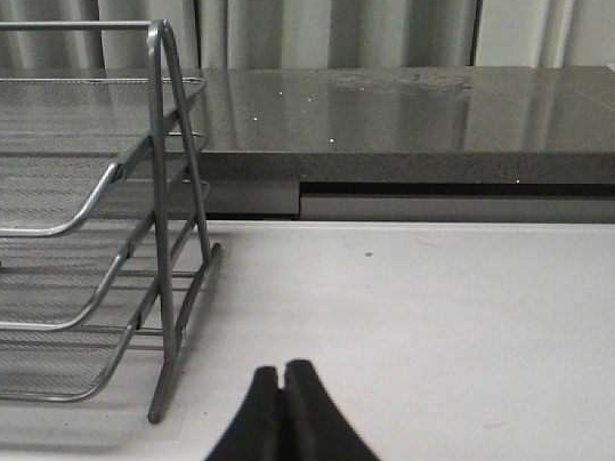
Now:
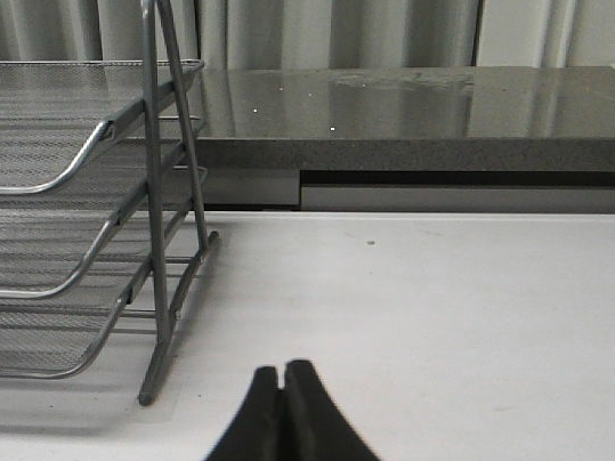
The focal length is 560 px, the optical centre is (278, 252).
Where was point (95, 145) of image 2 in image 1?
[106, 188]
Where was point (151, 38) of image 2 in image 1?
[157, 78]
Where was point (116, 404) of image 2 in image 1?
[128, 422]
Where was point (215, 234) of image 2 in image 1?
[217, 246]
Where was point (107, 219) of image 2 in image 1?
[118, 252]
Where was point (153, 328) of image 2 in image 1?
[160, 344]
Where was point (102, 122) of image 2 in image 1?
[112, 164]
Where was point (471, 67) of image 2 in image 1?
[470, 67]
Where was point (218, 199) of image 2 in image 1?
[221, 208]
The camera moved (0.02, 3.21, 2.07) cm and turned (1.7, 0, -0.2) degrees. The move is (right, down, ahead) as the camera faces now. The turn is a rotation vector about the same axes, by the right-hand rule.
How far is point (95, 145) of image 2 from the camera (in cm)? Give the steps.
Same point in image 1: (106, 188)
Lens distortion: small
Corrected for the turn = (106, 188) rotated by (-1.7, 0, 0.2) degrees = (107, 204)
Shift in y = 204 - 145 = 59 px
Pixels from centre = 204 - 252 = -48 px
Depth = (focal length * move down - pixels from centre * move ahead) / shift = (560 * 3.21 - (-48) * 2.07) / 59 = (1797.6 - (-99.36)) / 59 = 1896.96 / 59 = 32.2 cm
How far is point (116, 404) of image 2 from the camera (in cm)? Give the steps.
Same point in image 1: (128, 422)
Lens distortion: small
Corrected for the turn = (128, 422) rotated by (-1.7, 0, 0.2) degrees = (126, 440)
Shift in y = 440 - 404 = 36 px
Pixels from centre = 440 - 252 = 188 px
Depth = (focal length * move down - pixels from centre * move ahead) / shift = (560 * 3.21 - 188 * 2.07) / 36 = (1797.6 - 389.16) / 36 = 1408.44 / 36 = 39.1 cm
